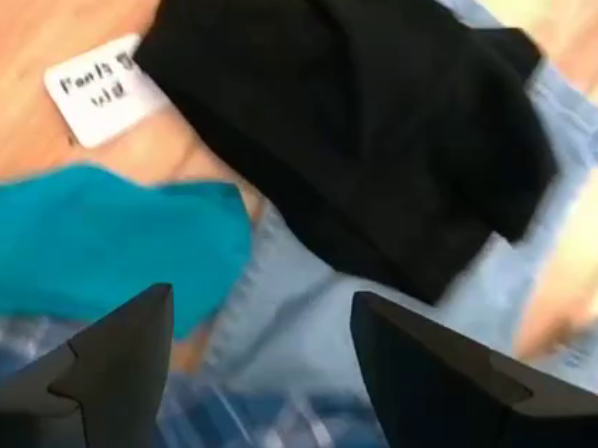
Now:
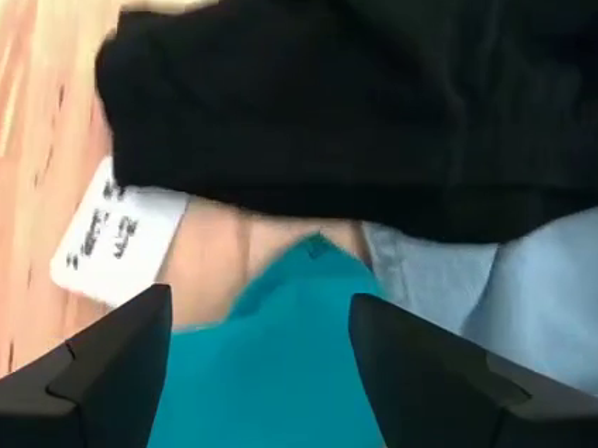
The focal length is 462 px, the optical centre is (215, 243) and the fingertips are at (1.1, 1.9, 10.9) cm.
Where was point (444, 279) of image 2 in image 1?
[291, 265]
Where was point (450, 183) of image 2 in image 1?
[334, 202]
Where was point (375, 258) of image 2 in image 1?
[260, 227]
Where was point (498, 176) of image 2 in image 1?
[361, 221]
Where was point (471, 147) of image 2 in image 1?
[357, 189]
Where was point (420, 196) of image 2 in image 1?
[310, 200]
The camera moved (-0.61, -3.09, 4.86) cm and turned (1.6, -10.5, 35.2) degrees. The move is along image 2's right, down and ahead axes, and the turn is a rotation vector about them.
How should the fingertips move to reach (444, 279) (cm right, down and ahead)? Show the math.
In image 1: (291, 265)
Lens distortion: small
Corrected for the turn = (291, 265) rotated by (-1.6, 10.5, -35.2) degrees = (379, 202)
Disparity in y = 202 - 279 = -77 px
Pixels from centre = 202 - 243 = -41 px
Depth = (focal length * move down - pixels from centre * move ahead) / disparity = (462 * (-3.09) - (-41) * 4.86) / (-77) = (-1427.58 - (-199.26)) / (-77) = -1228.32 / (-77) = 16.0 cm
Right of the camera = (x - centre x) * depth / focal length = (444 - 215) * 16.0 / 462 = 7.9 cm
Down from the camera = (y - centre y) * depth / focal length = (279 - 243) * 16.0 / 462 = 1.2 cm
From the fingertips = (right, down, depth) - fingertips = (7.9, 1.2, 16.0) - (1.1, 1.9, 10.9) = (6.8, -0.7, 5.1) cm
Between the fingers? no
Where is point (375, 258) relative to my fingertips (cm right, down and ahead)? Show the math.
In image 1: (260, 227)
Lens distortion: small
Corrected for the turn = (260, 227) rotated by (-1.6, 10.5, -35.2) degrees = (328, 189)
Disparity in y = 189 - 258 = -69 px
Pixels from centre = 189 - 243 = -54 px
Depth = (focal length * move down - pixels from centre * move ahead) / disparity = (462 * (-3.09) - (-54) * 4.86) / (-69) = (-1427.58 - (-262.44)) / (-69) = -1165.14 / (-69) = 16.9 cm
Right of the camera = (x - centre x) * depth / focal length = (375 - 215) * 16.9 / 462 = 5.9 cm
Down from the camera = (y - centre y) * depth / focal length = (258 - 243) * 16.9 / 462 = 0.5 cm
From the fingertips = (right, down, depth) - fingertips = (5.9, 0.5, 16.9) - (1.1, 1.9, 10.9) = (4.8, -1.4, 6.0) cm
Between the fingers? no
